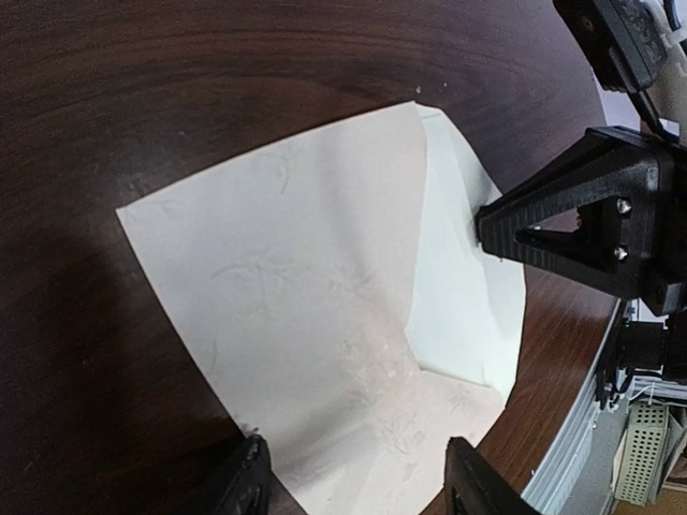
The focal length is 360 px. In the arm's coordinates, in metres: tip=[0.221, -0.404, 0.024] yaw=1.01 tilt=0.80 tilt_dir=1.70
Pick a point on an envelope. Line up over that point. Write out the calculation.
Envelope: at (323, 279)
Spot straight below the gripper: (322, 436)
Gap right in the picture ~ 0.000 m
Gap up in the picture ~ 0.051 m
Picture right, in the arm's axes = (cos(yaw), sin(yaw)) = (cos(1.01), sin(1.01)) = (0.532, 0.847)
Picture up, in the arm's axes = (-sin(yaw), cos(yaw)) = (-0.847, 0.532)
Move = gap right * picture right + gap up * picture up = 0.000 * (0.532, 0.847) + 0.051 * (-0.847, 0.532) = (-0.043, 0.027) m
New position = tip + move = (0.221, -0.404) + (-0.043, 0.027) = (0.178, -0.377) m
Distance to move = sqrt((-0.043)**2 + 0.027**2) = 0.051 m
Lined up before the move (within 0.02 m)? 0.051 >= 0.02, so no
